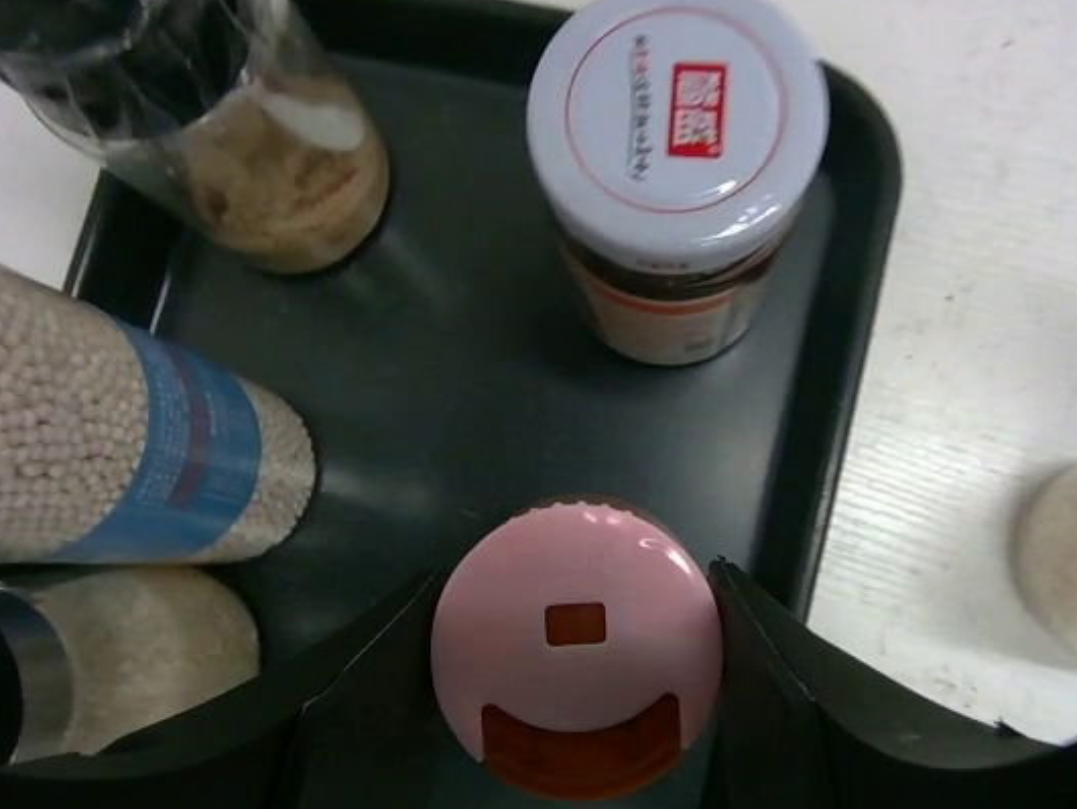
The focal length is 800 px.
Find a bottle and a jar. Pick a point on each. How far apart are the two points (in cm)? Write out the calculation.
Bottle: pixel (72, 659), depth ≈ 17.7 cm
Jar: pixel (677, 104), depth ≈ 16.1 cm
Difference in the image plane ≈ 17.8 cm
Depth difference = 17.7 − 16.1 = 1.6 cm
Straight-line distance = √(difference in the image plane² + depth difference²) = √(17.8² + 1.6²) = 17.9 cm
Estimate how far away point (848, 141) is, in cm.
24.3
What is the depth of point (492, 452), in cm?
25.3
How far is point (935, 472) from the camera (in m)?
0.24
